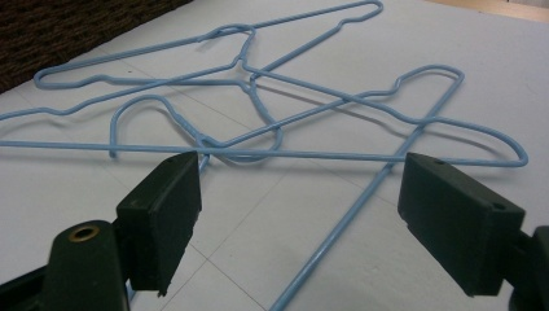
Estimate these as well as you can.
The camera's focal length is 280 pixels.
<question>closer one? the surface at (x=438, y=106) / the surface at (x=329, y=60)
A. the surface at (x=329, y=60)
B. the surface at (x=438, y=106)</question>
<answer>B</answer>
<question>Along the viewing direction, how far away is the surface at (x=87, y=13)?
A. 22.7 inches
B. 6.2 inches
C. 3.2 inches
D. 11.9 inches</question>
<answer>D</answer>
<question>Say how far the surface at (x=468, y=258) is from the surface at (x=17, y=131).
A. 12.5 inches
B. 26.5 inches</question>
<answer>A</answer>
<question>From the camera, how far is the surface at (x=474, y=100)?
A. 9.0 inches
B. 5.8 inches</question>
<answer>A</answer>
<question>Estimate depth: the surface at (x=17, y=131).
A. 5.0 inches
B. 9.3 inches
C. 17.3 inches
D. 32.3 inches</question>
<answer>B</answer>
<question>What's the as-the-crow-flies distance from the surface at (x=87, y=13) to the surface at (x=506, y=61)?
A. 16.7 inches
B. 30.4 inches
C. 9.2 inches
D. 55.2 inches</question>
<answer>A</answer>
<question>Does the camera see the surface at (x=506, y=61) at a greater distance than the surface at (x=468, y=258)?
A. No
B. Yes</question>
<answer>B</answer>
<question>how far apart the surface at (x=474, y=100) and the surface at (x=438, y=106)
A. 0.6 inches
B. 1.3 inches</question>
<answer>B</answer>
